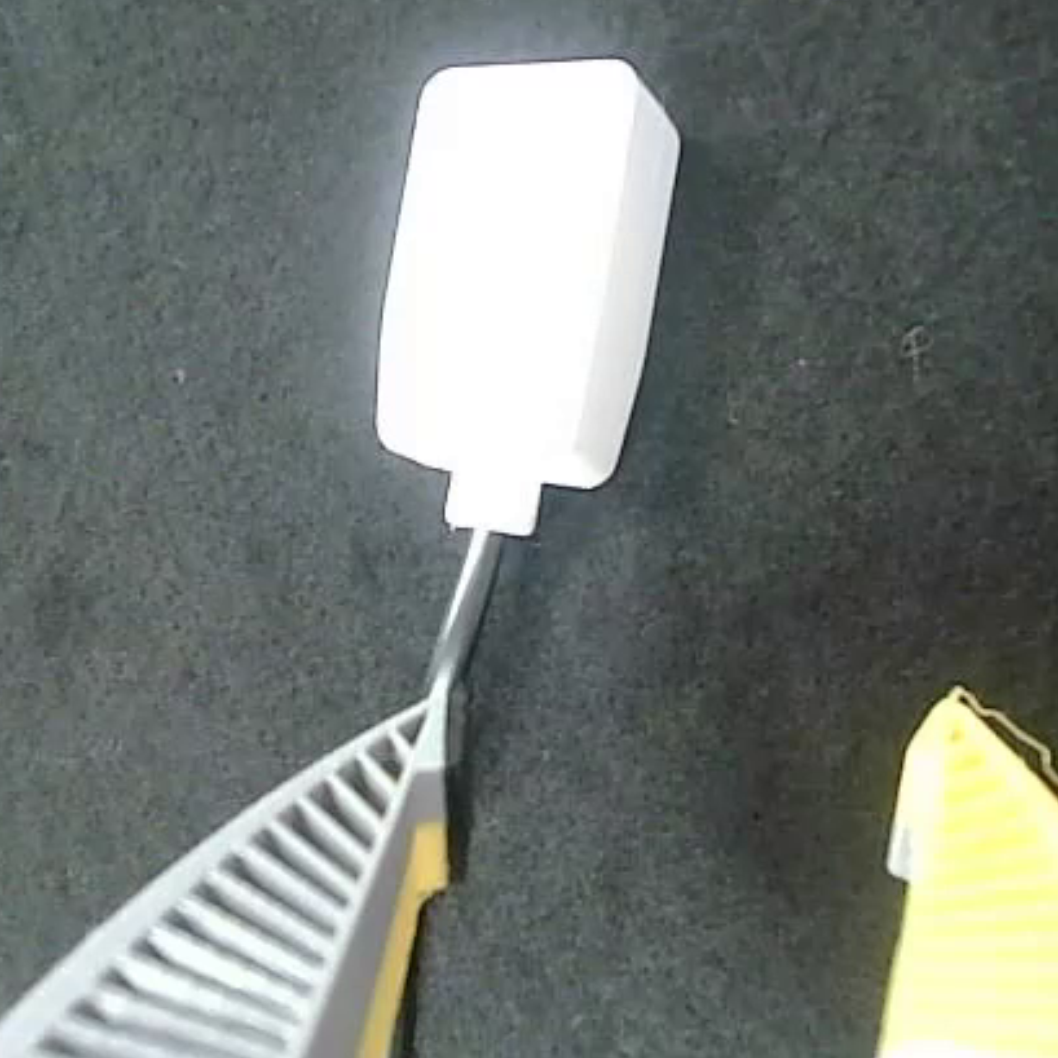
Looking at the white outlet socket block, how wide is it? Report lengths in centimetres. Number only.
Answer:
3.4
Quick question, how long is the white outlet socket block? Report lengths in centimetres. Number only.
Answer:
5.8
What is the depth value of the white outlet socket block? Report lengths in centimetres. Number only.
Answer:
14.2
